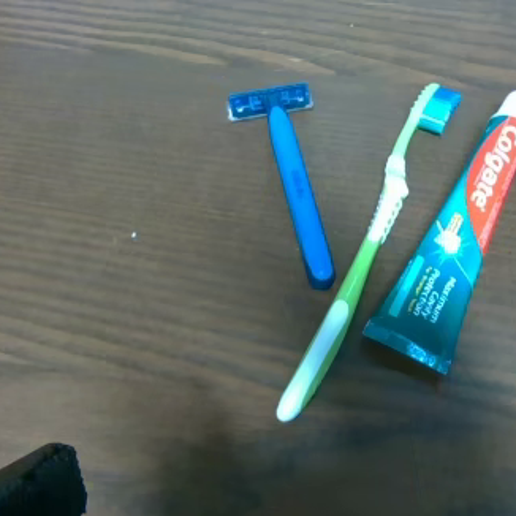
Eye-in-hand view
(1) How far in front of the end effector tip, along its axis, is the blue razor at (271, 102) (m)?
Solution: 0.197 meters
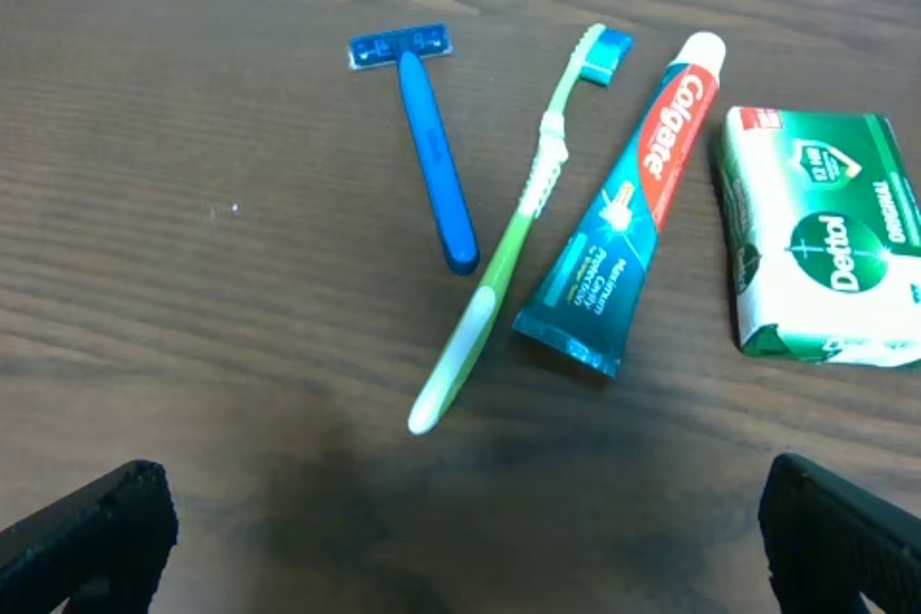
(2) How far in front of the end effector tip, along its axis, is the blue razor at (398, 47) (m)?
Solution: 0.197 meters
